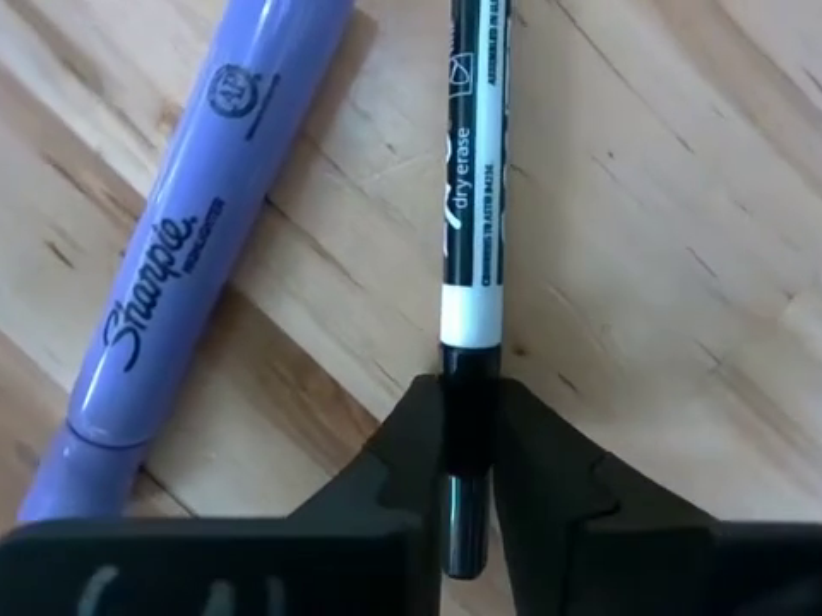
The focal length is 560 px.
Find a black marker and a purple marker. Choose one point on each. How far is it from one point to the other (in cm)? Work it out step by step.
Black marker: at (473, 190), depth ≈ 8.3 cm
Purple marker: at (278, 35), depth ≈ 8.0 cm
Difference in the image plane ≈ 3.6 cm
Depth difference = 8.3 − 8.0 = 0.3 cm
Total distance = √(difference in the image plane² + depth difference²) = √(3.6² + 0.3²) = 3.6 cm
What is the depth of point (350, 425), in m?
0.103
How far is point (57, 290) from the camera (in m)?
0.103
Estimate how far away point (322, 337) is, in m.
0.101
